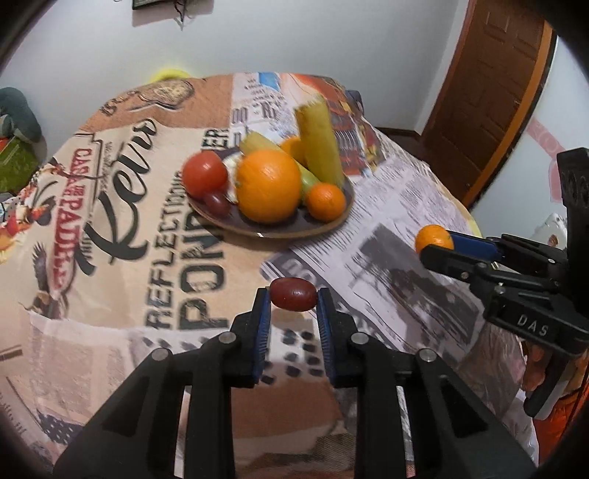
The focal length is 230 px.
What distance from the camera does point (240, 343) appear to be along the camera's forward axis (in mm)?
76

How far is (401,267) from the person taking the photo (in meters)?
0.218

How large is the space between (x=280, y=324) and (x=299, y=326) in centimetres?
1.4

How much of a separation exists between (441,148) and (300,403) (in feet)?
7.246

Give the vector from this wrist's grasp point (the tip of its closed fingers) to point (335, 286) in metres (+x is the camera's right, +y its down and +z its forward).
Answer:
(0.036, 0.007, 0.062)

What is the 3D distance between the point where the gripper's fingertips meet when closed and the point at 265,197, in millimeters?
85

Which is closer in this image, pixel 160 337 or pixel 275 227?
pixel 160 337

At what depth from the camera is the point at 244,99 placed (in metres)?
0.400

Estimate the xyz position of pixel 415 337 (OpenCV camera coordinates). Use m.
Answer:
(0.109, 0.091, 0.171)

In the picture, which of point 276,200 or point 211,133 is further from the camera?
point 211,133

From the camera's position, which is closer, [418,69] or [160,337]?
[160,337]

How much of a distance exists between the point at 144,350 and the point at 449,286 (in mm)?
300

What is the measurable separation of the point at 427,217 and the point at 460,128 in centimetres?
187.2

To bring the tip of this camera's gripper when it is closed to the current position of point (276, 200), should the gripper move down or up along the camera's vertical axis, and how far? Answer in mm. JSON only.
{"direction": "up", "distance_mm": 65}

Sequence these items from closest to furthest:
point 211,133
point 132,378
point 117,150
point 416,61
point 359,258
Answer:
point 132,378 → point 359,258 → point 117,150 → point 211,133 → point 416,61

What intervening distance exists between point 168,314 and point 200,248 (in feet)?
0.224

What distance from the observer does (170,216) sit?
20.8 centimetres

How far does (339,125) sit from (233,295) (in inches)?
13.98

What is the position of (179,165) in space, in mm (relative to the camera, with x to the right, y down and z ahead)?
(-160, -100, 272)

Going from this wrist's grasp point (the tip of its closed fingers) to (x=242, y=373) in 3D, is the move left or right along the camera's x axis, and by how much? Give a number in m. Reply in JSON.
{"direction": "left", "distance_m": 0.017}

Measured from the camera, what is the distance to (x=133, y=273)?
163 mm

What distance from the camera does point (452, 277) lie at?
0.117 meters

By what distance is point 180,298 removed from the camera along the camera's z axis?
16.3 centimetres

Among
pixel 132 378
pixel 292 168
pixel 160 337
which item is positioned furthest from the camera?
pixel 292 168

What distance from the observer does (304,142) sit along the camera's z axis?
221mm

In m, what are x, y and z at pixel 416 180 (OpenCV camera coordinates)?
(0.195, -0.092, 0.319)

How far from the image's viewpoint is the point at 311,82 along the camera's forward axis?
451 mm
